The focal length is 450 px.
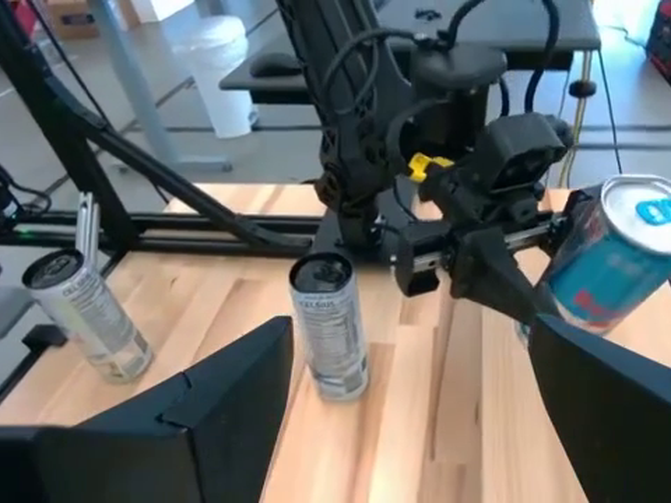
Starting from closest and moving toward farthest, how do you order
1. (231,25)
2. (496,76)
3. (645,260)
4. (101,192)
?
1. (645,260)
2. (496,76)
3. (101,192)
4. (231,25)

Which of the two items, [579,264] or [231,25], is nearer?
[579,264]

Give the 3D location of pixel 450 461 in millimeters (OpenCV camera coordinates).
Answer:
(105, 191, 401)

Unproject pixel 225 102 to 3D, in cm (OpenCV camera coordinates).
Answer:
(-64.2, -88.5, 275.7)

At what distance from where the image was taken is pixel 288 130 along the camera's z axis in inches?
112.50

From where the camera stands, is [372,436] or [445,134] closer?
[445,134]

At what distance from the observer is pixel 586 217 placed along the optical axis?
0.228m

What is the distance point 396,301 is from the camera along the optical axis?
557 millimetres

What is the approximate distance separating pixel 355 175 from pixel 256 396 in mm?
444

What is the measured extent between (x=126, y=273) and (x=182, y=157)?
2261 mm

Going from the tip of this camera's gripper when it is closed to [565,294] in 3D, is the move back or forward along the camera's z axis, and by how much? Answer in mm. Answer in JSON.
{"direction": "forward", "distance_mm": 140}

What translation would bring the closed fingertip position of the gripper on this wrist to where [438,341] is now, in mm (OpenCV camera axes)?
(97, 82, 394)

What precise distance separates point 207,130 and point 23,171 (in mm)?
1065

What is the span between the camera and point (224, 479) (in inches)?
2.80

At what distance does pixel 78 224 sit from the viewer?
65.1 cm

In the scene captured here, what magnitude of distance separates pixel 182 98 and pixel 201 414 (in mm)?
3801

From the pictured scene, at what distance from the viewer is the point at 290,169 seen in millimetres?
2485

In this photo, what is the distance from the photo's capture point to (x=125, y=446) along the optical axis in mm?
49

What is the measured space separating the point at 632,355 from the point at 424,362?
1.386 ft

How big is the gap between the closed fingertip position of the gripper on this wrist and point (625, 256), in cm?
15.7

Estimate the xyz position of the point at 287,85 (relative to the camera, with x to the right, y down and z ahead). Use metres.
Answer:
(-0.100, -0.355, 0.985)

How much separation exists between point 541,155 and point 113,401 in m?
0.493

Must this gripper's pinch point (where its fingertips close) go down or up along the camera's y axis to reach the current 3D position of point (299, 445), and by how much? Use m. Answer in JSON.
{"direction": "down", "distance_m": 0.167}

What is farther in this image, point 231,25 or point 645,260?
point 231,25

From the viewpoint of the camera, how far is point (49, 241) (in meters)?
0.752

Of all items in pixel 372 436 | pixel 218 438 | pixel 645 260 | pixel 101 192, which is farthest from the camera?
pixel 101 192

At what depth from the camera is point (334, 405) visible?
18.26 inches
